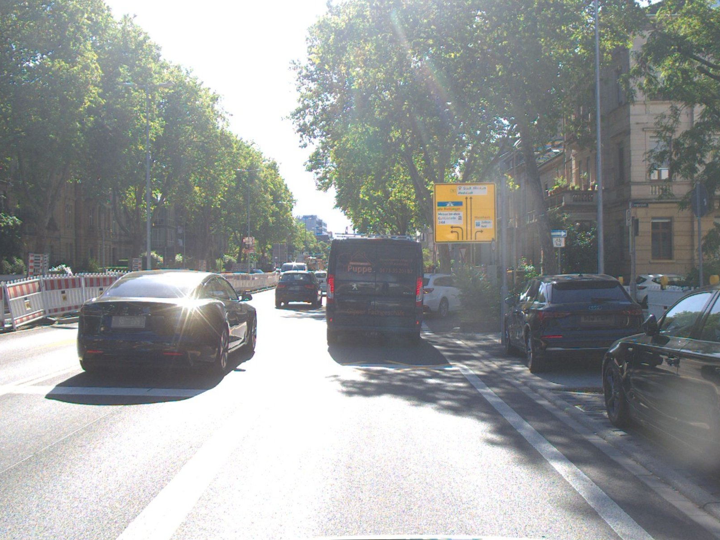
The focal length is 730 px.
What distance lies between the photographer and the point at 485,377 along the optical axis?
34.8 ft

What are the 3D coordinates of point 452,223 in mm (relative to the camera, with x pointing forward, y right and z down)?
(39101, 4985, -2395)

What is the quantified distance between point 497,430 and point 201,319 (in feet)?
14.4

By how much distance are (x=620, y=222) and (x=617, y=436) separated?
34.1 meters

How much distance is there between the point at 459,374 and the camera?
10.9 m

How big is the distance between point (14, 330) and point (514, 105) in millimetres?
13741

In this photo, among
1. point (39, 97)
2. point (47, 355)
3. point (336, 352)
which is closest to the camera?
point (47, 355)

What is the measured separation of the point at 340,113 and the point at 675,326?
124 ft

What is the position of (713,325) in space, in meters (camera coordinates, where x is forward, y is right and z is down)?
(5.26, 2.60, 0.39)

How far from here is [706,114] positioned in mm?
22772

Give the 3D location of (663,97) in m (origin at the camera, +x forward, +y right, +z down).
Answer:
(20.53, 8.70, -4.72)

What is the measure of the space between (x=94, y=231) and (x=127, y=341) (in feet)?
250

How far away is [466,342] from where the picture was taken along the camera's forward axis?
16282 mm

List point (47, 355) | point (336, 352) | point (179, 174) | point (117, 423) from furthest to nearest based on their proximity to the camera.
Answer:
point (179, 174), point (336, 352), point (47, 355), point (117, 423)

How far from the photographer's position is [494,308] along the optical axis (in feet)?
64.7

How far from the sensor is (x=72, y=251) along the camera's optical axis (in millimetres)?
78844

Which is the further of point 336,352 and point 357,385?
point 336,352

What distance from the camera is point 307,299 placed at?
2824cm

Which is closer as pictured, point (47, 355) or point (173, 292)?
point (173, 292)

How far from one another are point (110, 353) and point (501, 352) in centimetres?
745

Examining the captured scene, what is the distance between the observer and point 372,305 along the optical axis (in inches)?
574

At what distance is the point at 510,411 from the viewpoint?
796 cm

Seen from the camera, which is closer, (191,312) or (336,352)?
(191,312)
